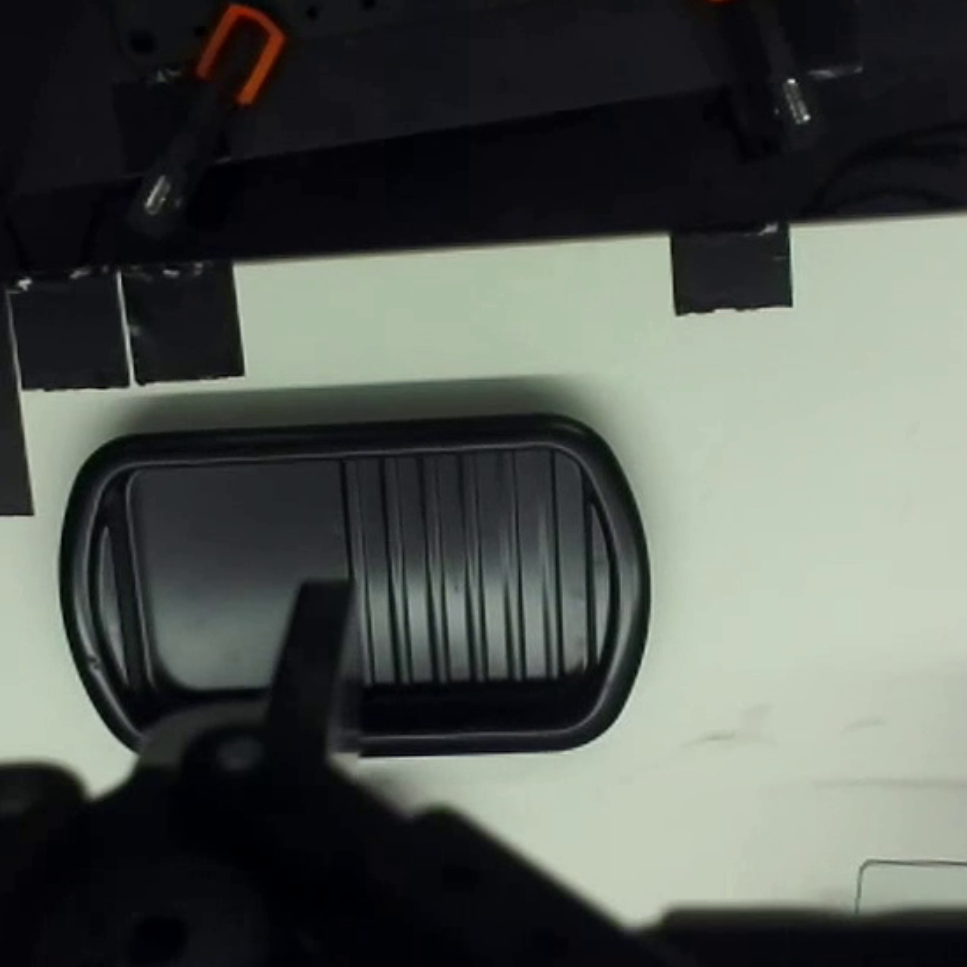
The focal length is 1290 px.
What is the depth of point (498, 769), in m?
0.61
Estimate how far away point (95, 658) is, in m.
0.59
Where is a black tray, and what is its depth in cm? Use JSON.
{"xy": [239, 551], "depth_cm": 58.9}
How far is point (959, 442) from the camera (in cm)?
55.7
